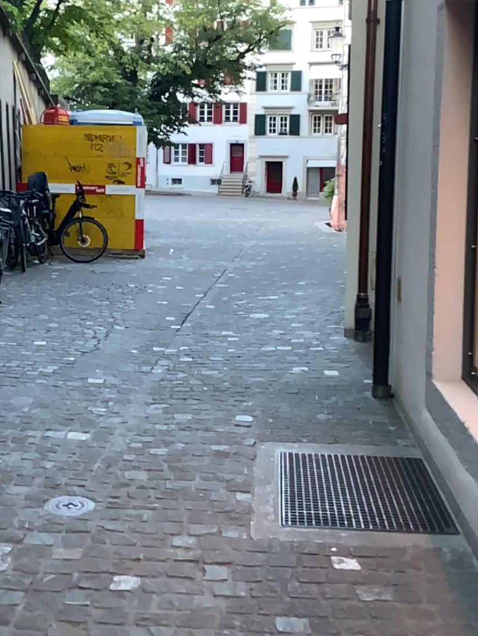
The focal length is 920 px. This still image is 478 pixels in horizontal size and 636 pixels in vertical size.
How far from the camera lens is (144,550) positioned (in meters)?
3.21

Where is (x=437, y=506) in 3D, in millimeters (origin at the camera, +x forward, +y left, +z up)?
(3801, -790, -748)

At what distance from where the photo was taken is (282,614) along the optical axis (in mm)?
2791

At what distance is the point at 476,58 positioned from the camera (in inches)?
156

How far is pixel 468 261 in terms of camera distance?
4187 millimetres

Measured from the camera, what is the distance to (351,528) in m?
3.45

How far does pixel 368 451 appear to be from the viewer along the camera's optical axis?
4422 millimetres

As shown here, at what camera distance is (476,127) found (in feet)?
13.3

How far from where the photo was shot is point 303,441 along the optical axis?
4508 millimetres

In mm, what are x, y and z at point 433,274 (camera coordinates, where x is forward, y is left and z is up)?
(4227, -884, 204)

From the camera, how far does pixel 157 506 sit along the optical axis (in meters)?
3.61
